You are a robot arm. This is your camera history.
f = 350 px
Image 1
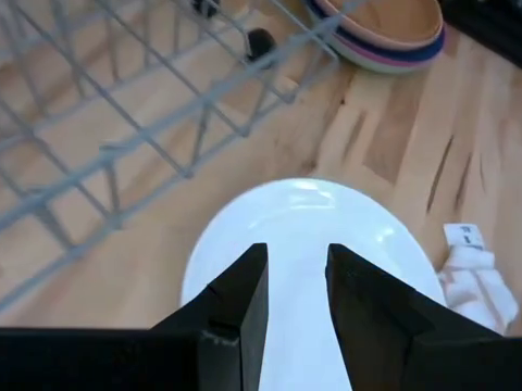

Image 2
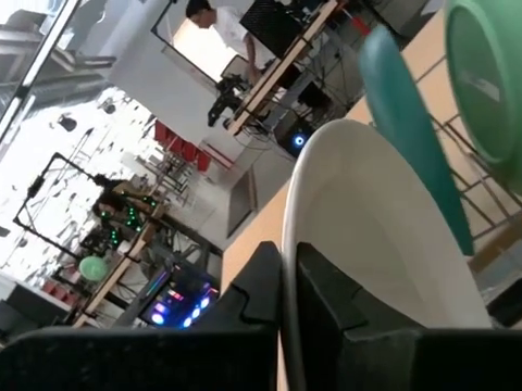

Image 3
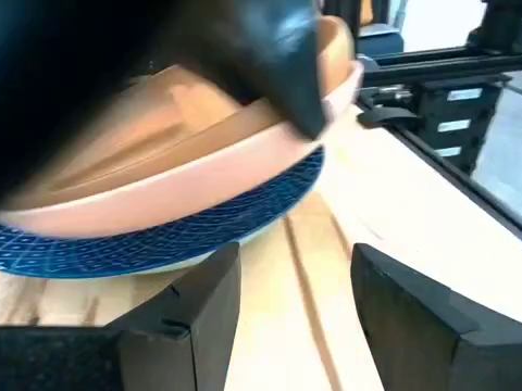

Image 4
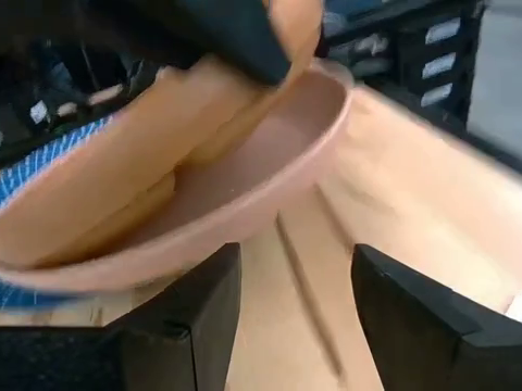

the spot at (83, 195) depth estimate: 10.2 cm
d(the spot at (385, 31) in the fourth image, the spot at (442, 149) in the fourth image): 27.8 cm
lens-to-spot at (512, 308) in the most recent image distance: 14.6 cm
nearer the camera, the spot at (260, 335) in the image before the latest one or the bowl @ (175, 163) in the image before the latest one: The bowl @ (175, 163) in the image before the latest one
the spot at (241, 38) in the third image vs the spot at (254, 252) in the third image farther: The spot at (254, 252) in the third image
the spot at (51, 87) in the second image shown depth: 430.1 cm
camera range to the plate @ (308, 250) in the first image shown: 33.0 cm
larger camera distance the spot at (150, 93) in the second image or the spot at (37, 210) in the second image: The spot at (150, 93) in the second image
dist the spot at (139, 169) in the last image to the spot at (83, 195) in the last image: 2.0 cm
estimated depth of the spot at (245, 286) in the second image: 7.4 cm
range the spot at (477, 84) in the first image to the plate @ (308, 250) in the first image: 41.3 cm
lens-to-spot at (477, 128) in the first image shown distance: 48.8 cm
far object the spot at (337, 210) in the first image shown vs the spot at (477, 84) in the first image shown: The spot at (477, 84) in the first image shown
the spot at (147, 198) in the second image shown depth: 341.0 cm
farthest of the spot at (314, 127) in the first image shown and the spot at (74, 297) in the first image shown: The spot at (314, 127) in the first image shown
